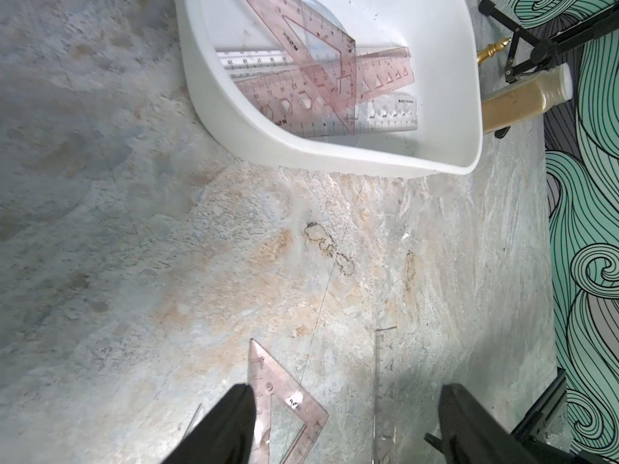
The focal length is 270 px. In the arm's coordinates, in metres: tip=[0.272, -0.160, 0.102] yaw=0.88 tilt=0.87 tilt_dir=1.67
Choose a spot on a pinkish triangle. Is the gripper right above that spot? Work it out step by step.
Pinkish triangle: at (259, 375)
Going straight down, the gripper lands at: (248, 345)
Offset right in the image ≈ 0.008 m
Offset up in the image ≈ -0.019 m
Image right, in the arm's axes = (cos(yaw), sin(yaw)) = (cos(0.88), sin(0.88)) = (0.637, 0.771)
Image up, in the arm's axes = (-sin(yaw), cos(yaw)) = (-0.771, 0.637)
Move = offset right × image right + offset up × image up = 0.008 × (0.637, 0.771) + (-0.019) × (-0.771, 0.637) = (0.020, -0.006) m
Target = tip + move = (0.272, -0.160) + (0.020, -0.006) = (0.292, -0.166) m
Length of the move = √(0.020² + (-0.006)²) = 0.021 m
Lined up (within 0.02 m)? 0.021 ≥ 0.02, so no
